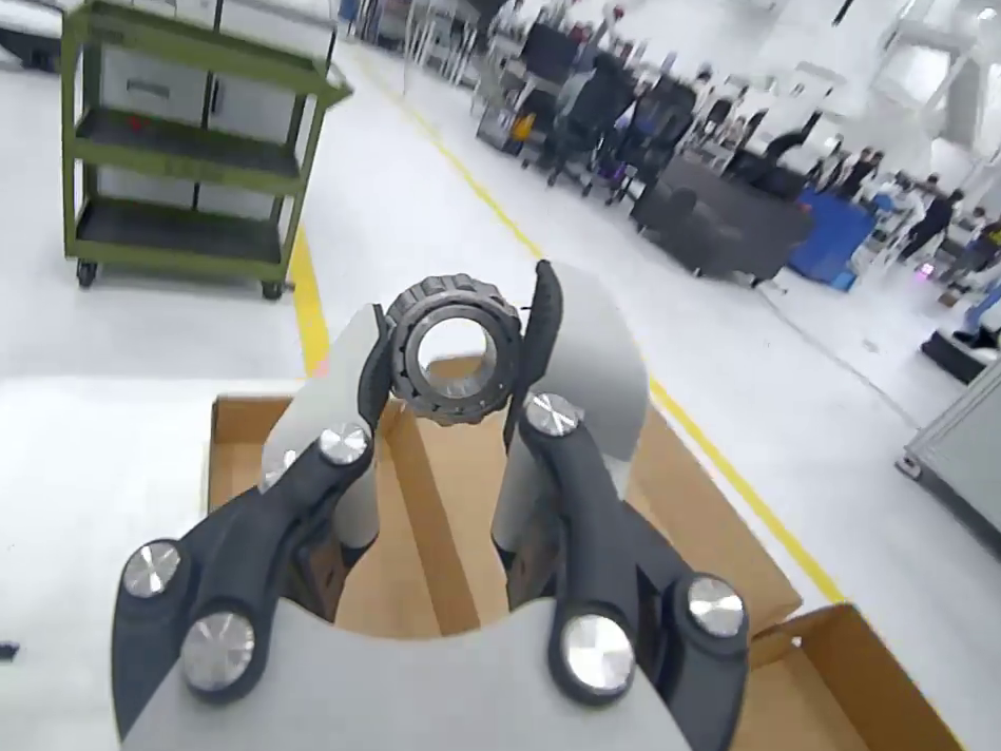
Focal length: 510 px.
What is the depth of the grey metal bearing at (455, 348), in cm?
12.9
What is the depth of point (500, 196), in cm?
351.5
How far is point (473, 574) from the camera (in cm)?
44.0
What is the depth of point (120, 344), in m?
1.406
